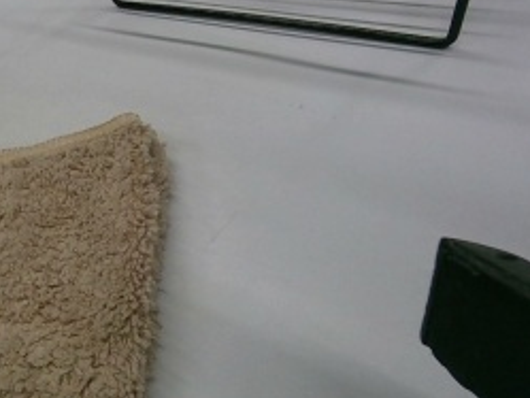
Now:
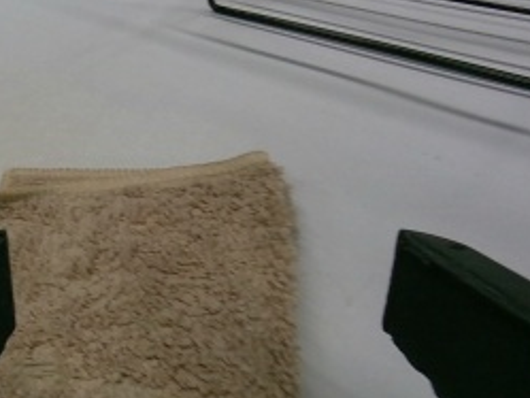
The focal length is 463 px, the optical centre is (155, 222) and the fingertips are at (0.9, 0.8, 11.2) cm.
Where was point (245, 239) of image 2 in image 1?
[115, 190]
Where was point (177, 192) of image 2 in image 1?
[58, 157]
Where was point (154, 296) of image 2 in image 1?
[31, 248]
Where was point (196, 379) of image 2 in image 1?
[59, 311]
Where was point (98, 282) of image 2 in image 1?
out of view
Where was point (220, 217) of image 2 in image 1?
[95, 174]
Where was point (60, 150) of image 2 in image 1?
out of view
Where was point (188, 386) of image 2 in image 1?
[51, 317]
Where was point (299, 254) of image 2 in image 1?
[165, 199]
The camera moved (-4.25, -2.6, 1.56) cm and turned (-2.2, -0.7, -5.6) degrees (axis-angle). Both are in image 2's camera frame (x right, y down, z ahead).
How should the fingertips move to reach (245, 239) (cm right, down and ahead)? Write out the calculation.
In image 1: (115, 190)
Lens distortion: small
With the camera's turn undone = (115, 190) rotated by (2.2, 0.7, 5.6) degrees = (125, 169)
Shift in x = 125 - 245 = -120 px
Pixels from centre = 125 - 155 = -30 px
Depth = (focal length * move right - pixels from centre * move ahead) / shift = (463 * (-4.25) - (-30) * 1.56) / (-120) = (-1967.75 - (-46.8)) / (-120) = -1920.95 / (-120) = 16.0 cm
Right of the camera = (x - centre x) * depth / focal length = (245 - 155) * 16.0 / 463 = 3.1 cm
Down from the camera = (y - centre y) * depth / focal length = (239 - 222) * 16.0 / 463 = 0.6 cm
From the fingertips = (right, down, depth) - fingertips = (3.1, 0.6, 16.0) - (0.9, 0.8, 11.2) = (2.2, -0.2, 4.8) cm
Between the fingers? no
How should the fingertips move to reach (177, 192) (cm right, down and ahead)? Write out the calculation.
In image 1: (58, 157)
Lens distortion: small
With the camera's turn undone = (58, 157) rotated by (2.2, 0.7, 5.6) degrees = (71, 130)
Shift in x = 71 - 177 = -106 px
Pixels from centre = 71 - 155 = -84 px
Depth = (focal length * move right - pixels from centre * move ahead) / shift = (463 * (-4.25) - (-84) * 1.56) / (-106) = (-1967.75 - (-131.04)) / (-106) = -1836.71 / (-106) = 17.3 cm
Right of the camera = (x - centre x) * depth / focal length = (177 - 155) * 17.3 / 463 = 0.8 cm
Down from the camera = (y - centre y) * depth / focal length = (192 - 222) * 17.3 / 463 = -1.1 cm
From the fingertips = (right, down, depth) - fingertips = (0.8, -1.1, 17.3) - (0.9, 0.8, 11.2) = (-0.1, -1.9, 6.1) cm
Between the fingers? no
